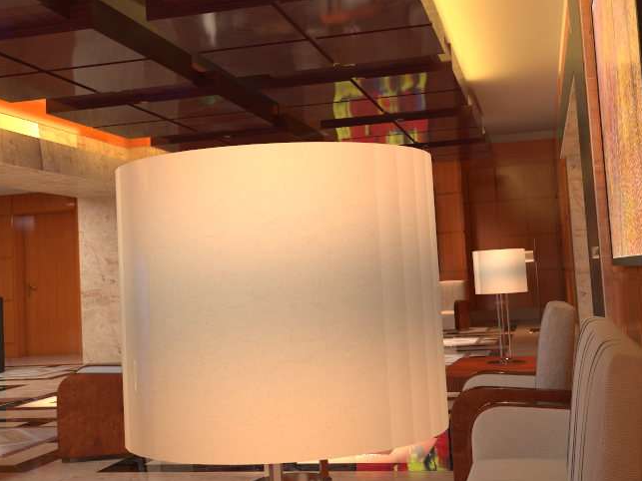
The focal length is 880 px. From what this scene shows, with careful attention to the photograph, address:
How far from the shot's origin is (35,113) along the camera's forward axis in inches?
471

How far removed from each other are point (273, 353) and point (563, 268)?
1882 cm

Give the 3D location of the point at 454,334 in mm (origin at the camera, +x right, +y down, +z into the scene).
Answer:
(2432, 1709, 16151)

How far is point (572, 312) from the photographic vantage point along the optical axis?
4.17m

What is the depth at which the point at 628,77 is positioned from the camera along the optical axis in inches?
131

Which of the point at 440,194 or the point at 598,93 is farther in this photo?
the point at 440,194

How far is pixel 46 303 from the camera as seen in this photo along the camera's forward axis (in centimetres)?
1679

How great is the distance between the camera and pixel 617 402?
6.79ft

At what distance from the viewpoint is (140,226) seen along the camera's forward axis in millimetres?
836

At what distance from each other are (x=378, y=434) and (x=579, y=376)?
228cm

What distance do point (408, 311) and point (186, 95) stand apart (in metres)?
9.51

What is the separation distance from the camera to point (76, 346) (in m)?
16.6

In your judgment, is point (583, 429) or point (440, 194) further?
point (440, 194)

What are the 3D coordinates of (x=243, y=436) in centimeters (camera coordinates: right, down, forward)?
(-7, 17, 77)

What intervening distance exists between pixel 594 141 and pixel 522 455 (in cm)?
289

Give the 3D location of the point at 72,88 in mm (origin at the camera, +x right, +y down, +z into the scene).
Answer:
(-2605, -1597, 9226)

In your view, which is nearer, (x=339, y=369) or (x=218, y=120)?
(x=339, y=369)

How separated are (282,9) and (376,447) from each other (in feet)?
21.5

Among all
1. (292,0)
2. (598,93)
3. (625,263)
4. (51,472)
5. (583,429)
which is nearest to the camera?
(583,429)

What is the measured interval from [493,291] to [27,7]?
4.17 metres

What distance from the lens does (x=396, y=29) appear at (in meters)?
7.67

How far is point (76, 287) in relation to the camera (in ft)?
54.6

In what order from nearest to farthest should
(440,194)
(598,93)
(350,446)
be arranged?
(350,446) < (598,93) < (440,194)
